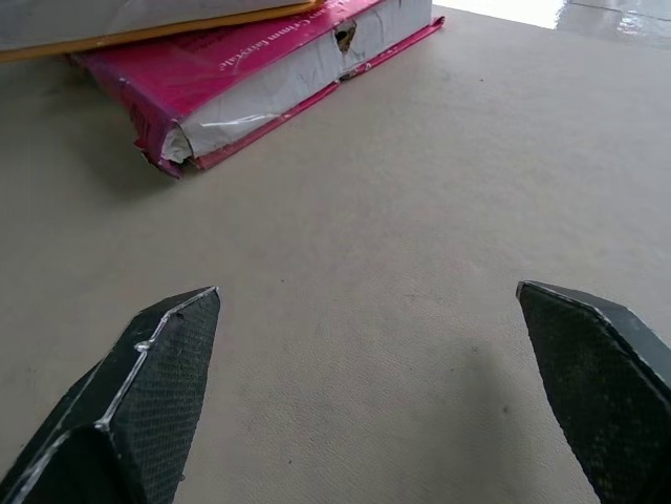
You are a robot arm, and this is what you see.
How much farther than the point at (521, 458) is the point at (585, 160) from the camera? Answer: I'd say 61 mm.
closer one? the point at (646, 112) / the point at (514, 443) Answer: The point at (514, 443), it seems.
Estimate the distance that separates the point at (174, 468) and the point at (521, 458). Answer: Approximately 74 mm.
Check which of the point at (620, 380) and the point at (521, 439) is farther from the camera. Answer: That would be the point at (521, 439).
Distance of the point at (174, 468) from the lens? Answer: Roughly 72 mm from the viewpoint.
